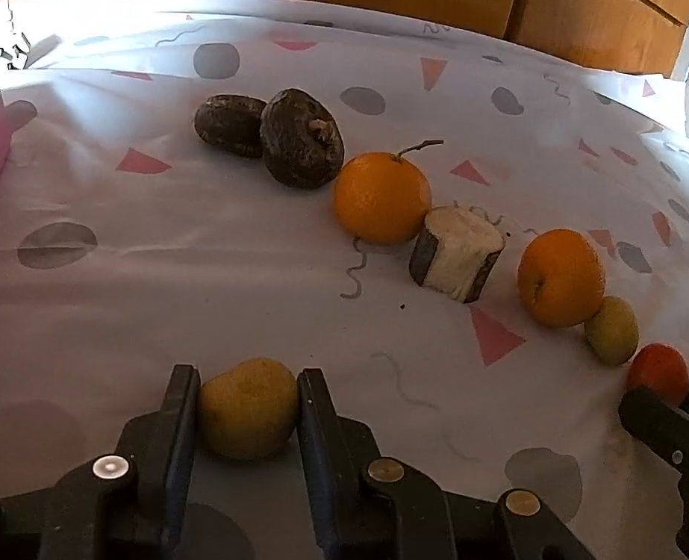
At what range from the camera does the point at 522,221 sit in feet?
0.774

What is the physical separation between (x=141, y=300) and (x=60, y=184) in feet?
0.257

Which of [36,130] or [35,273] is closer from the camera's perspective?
[35,273]

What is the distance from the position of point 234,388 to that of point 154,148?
5.60 inches

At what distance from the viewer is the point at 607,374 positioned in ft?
0.550

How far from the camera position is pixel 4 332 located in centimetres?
11.1

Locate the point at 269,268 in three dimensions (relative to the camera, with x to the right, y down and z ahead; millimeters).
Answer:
(-27, -4, 161)

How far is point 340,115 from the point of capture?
270mm

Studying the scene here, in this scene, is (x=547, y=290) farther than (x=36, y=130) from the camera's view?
No

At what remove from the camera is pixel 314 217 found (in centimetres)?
19.1

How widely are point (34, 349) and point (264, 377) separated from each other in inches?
2.76

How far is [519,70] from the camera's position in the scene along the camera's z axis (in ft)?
1.177

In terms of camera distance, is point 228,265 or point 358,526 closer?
point 358,526

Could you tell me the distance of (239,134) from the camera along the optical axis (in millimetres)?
202

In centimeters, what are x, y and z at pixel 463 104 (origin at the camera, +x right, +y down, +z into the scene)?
(9.5, -12.9, 32.4)

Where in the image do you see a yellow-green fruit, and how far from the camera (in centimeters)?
(249, 407), 10.4 centimeters

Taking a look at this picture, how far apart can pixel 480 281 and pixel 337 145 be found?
0.088 meters

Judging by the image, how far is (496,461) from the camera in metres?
0.128
